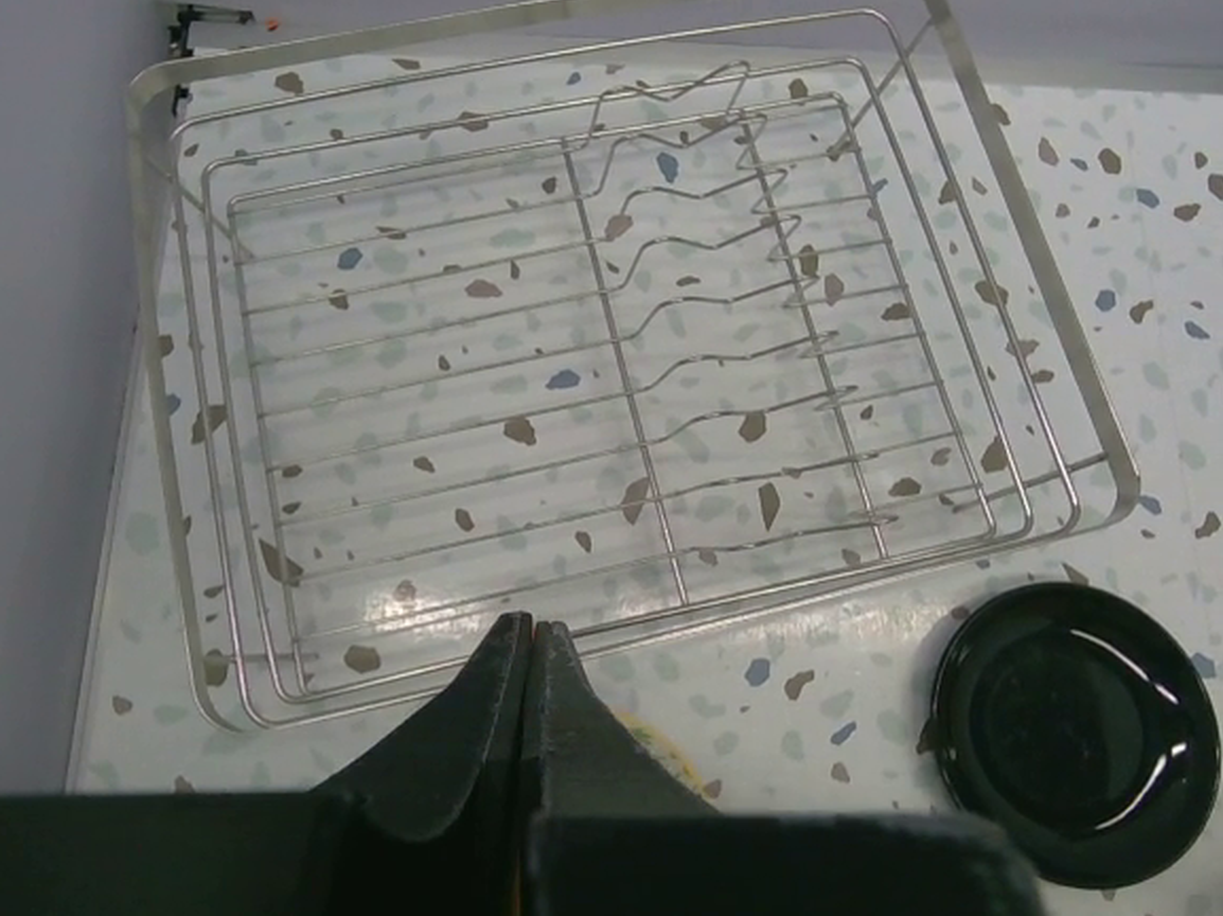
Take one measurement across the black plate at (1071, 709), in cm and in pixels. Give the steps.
Physical size ≈ 15.0 cm
Edge pixels: (961, 629), (1198, 835)
Size in pixels = √((1198 - 961)² + (835 - 629)²) = 314 px
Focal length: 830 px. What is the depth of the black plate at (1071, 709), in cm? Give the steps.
Depth = focal length · physical size / size in pixels = 830 · 15.0 / 314 = 39.6 cm
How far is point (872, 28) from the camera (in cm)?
52.2
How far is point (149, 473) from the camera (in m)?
0.45
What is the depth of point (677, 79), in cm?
52.2
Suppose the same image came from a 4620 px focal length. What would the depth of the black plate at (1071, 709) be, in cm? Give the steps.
Depth = focal length · physical size / size in pixels = 4620 · 15.0 / 314 = 220.7 cm
